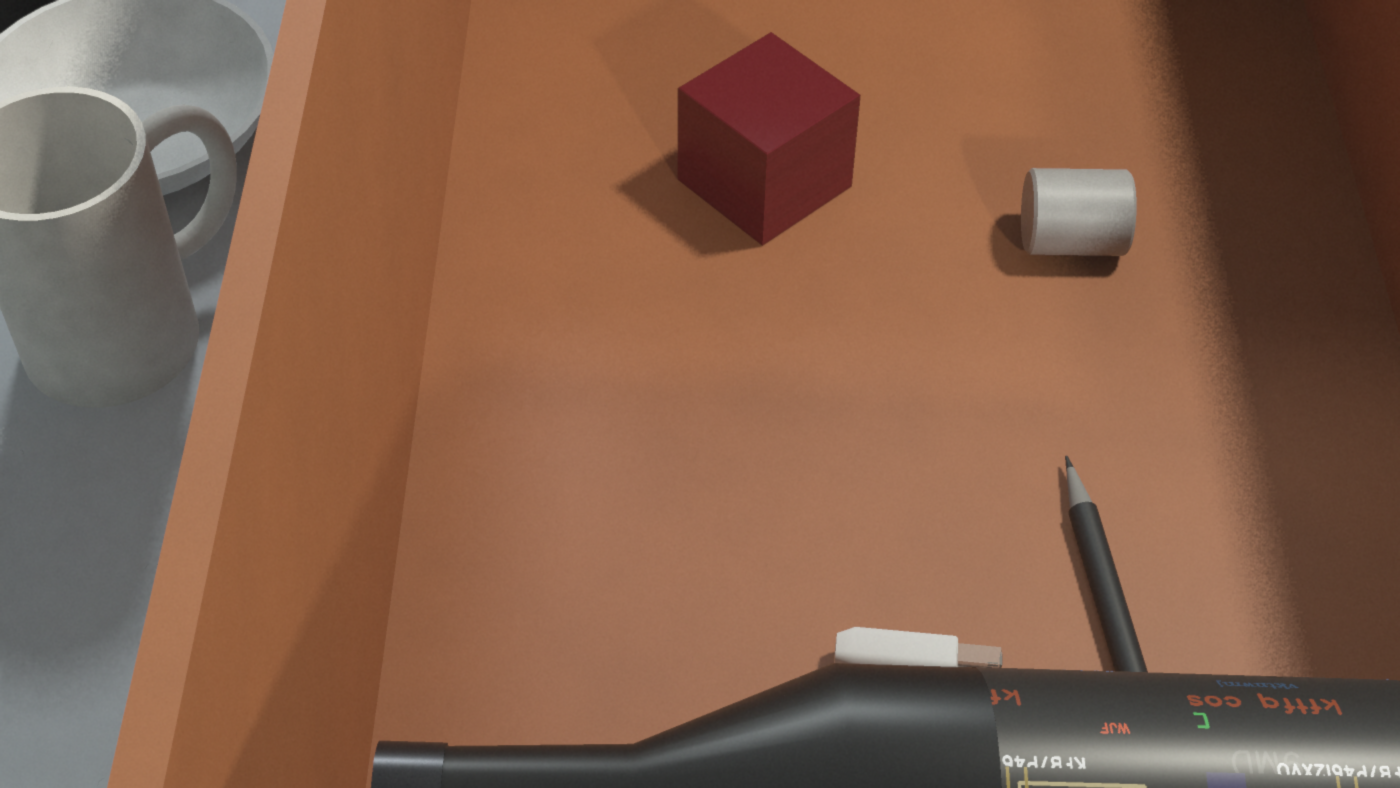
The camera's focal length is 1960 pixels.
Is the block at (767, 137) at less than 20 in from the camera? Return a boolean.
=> false
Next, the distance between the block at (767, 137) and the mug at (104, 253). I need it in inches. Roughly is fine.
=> 10
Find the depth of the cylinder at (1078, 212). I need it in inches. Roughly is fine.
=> 30
